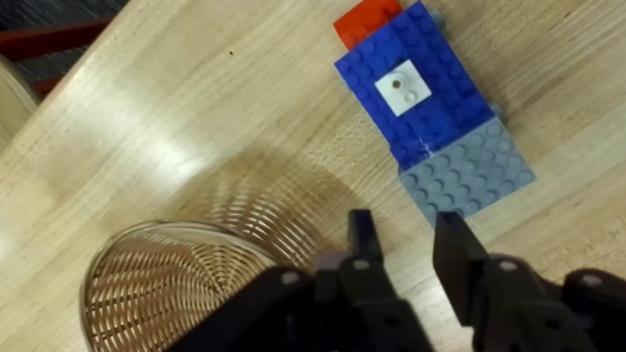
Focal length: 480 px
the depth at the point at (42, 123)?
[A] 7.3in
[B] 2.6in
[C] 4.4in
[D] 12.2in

D

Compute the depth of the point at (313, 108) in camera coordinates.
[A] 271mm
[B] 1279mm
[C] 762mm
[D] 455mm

A

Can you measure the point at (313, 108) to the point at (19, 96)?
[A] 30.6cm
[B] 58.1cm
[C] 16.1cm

B

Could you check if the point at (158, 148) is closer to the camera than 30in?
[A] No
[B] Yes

B

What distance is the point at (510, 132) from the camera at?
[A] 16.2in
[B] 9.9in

B

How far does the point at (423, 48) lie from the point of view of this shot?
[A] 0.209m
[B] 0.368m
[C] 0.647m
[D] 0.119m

A

